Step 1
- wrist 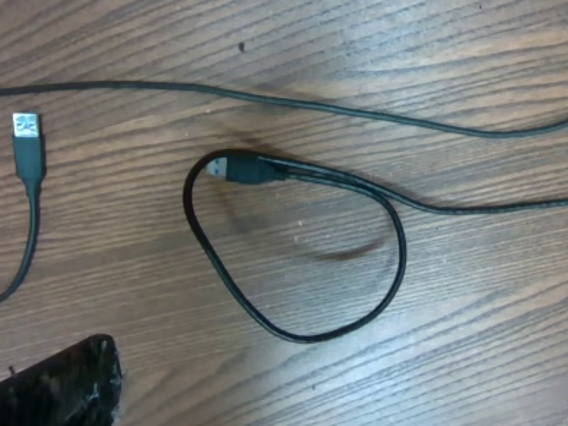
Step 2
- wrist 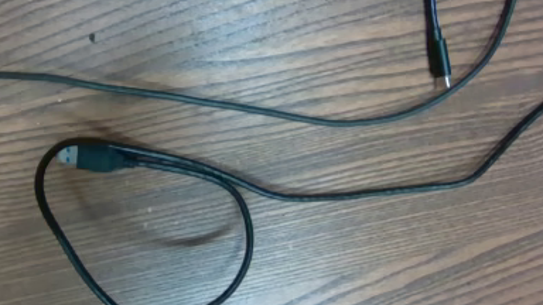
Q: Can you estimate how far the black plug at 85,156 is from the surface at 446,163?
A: 23.5 centimeters
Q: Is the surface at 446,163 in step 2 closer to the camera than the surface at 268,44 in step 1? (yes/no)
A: no
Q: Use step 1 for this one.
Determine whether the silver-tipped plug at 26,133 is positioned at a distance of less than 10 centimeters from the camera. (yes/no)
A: no
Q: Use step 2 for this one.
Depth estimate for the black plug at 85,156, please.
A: 26.6 centimeters
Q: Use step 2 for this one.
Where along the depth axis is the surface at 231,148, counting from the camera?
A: 29.3 centimeters
